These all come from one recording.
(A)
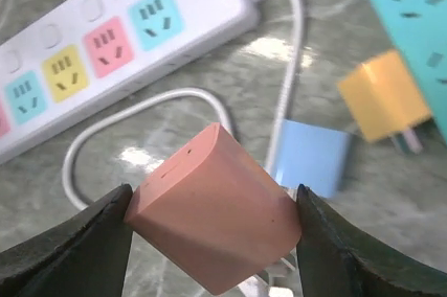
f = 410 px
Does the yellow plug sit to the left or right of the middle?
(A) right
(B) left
A
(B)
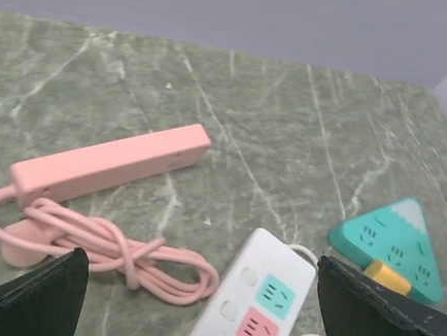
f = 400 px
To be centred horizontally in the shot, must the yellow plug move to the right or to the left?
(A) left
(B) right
A
